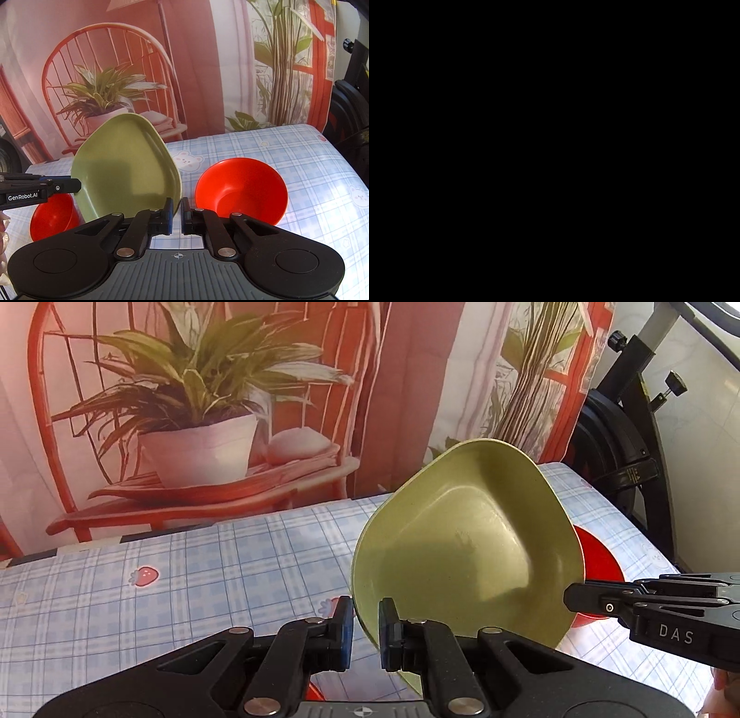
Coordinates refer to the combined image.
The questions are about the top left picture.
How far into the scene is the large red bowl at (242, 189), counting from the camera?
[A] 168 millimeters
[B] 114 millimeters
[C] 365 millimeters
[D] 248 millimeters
D
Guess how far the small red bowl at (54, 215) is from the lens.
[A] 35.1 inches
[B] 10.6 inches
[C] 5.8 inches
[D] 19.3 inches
B
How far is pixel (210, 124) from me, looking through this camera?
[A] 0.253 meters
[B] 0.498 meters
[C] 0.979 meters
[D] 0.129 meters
B
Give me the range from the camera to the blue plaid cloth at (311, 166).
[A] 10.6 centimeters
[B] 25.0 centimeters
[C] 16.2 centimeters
B
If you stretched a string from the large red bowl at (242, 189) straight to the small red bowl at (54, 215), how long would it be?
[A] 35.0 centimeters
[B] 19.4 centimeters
A
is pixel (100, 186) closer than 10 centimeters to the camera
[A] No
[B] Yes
A
